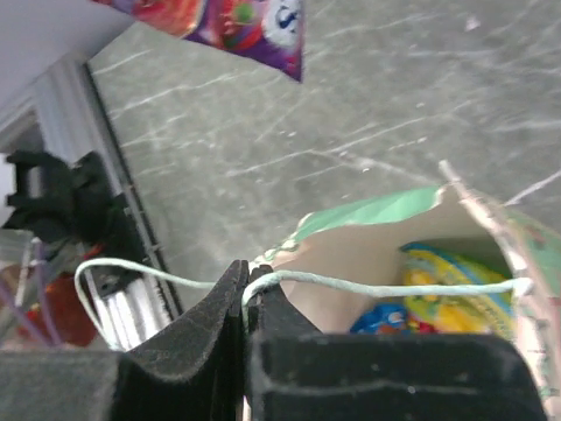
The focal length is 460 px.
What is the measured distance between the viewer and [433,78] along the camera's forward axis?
488mm

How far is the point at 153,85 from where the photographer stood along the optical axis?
0.632 m

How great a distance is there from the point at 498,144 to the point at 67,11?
1.970 ft

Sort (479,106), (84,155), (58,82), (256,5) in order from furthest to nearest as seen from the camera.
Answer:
(58,82) > (84,155) > (479,106) > (256,5)

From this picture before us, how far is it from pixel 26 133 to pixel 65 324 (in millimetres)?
340

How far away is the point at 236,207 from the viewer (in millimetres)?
537

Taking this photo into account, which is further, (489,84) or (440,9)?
(440,9)

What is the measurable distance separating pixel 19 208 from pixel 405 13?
46.4 centimetres

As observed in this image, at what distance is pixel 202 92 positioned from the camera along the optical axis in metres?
0.598

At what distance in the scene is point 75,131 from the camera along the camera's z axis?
2.171 ft

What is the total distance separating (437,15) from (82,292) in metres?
0.540

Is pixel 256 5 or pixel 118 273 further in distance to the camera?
pixel 118 273

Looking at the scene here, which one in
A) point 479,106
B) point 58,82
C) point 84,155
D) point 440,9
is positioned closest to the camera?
point 479,106

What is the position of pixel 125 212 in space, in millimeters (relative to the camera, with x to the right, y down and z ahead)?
(-199, 3, 584)

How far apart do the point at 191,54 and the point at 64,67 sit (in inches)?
9.11

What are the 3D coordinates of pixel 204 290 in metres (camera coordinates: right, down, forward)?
(-0.087, 0.092, 0.522)

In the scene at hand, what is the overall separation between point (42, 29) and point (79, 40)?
0.187 feet

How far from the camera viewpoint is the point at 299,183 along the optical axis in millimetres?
515

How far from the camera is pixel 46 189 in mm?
475

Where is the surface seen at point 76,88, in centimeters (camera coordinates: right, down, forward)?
(-30.8, -18.5, 68.4)

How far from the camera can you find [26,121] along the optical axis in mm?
731

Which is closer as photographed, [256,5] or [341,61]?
[256,5]

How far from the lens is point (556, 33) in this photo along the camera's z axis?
45.4 centimetres
